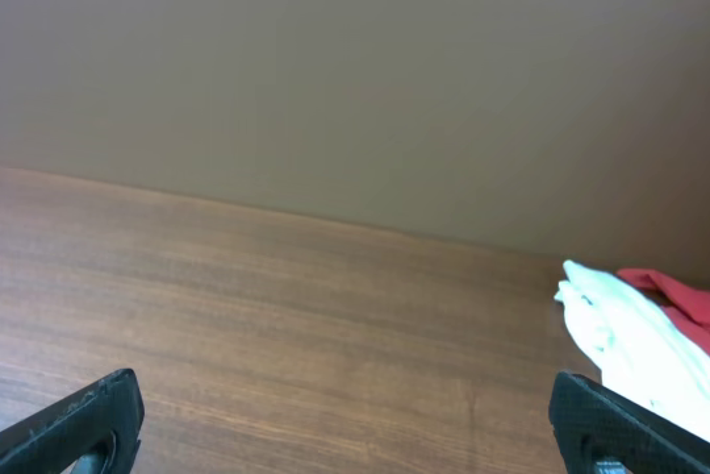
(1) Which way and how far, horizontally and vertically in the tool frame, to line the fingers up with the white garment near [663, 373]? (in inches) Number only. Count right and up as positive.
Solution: (10.5, -7.5)
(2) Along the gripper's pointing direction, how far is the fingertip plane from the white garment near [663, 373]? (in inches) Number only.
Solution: 8.5
